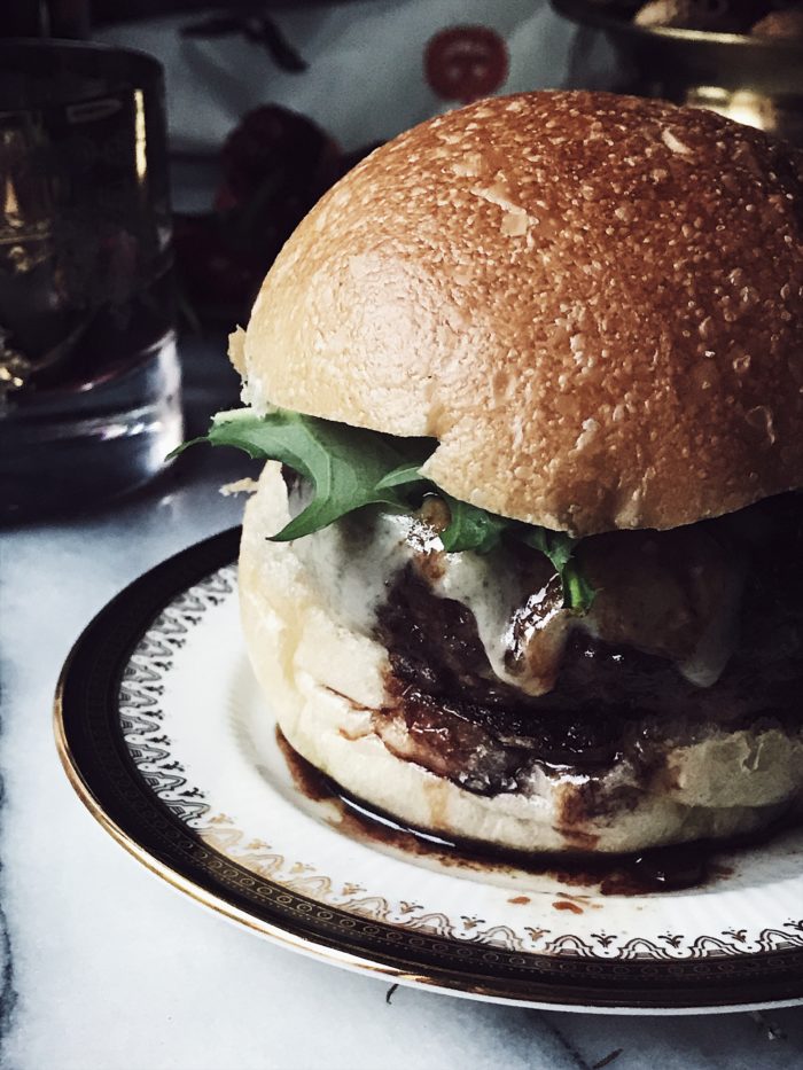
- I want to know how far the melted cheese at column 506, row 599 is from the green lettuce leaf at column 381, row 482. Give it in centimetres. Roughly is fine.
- About 3 cm
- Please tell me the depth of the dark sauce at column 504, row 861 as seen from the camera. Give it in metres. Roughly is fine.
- About 0.36 m
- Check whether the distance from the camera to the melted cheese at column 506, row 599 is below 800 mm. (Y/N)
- Y
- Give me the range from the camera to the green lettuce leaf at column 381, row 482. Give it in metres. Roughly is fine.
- About 0.35 m
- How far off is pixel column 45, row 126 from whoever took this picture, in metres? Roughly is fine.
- About 0.49 m
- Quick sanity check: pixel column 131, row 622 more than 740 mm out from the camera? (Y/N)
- N
